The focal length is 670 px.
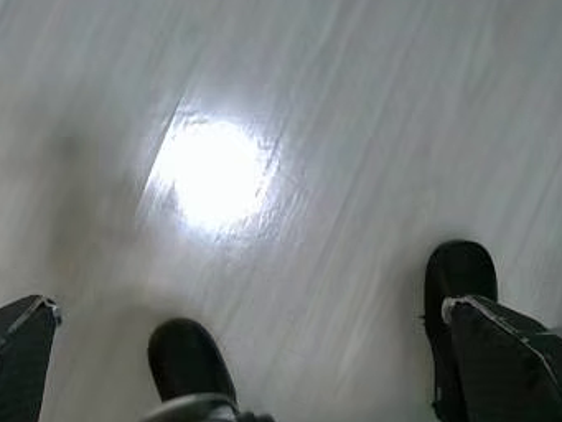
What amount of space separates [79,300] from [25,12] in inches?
10.43

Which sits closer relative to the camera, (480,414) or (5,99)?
(480,414)

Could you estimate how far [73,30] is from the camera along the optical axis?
589mm

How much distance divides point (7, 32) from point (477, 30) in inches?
17.04

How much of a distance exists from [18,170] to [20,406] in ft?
1.763

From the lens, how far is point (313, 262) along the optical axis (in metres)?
0.634

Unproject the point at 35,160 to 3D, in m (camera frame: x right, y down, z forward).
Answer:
(-0.222, -0.046, 0.587)

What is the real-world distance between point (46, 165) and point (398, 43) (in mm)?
343

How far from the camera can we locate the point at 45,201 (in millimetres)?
589

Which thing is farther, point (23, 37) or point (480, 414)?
point (23, 37)

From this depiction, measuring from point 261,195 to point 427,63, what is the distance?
19.9 centimetres

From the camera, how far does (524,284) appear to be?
2.181 feet

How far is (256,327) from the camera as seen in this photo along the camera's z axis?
2.045 feet

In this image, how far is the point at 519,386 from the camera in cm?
9.0

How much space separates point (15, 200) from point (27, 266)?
0.061m

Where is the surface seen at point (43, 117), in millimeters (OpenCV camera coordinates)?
(-214, -84, 587)

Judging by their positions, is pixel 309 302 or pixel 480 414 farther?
pixel 309 302

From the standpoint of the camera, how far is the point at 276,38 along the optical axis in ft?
2.038

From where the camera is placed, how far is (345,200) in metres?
0.638

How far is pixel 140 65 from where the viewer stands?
600mm

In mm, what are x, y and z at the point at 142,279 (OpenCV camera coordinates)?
(-127, 62, 606)
